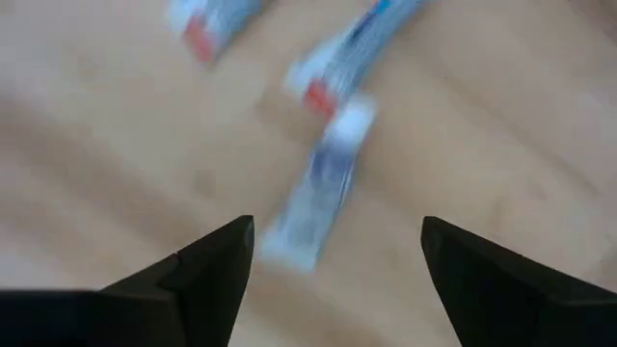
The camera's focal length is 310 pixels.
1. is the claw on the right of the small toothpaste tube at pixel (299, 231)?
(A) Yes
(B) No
A
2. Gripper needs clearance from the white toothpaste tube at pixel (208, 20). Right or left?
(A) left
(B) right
B
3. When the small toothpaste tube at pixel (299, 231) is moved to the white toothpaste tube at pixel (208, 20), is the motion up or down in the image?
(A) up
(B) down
A
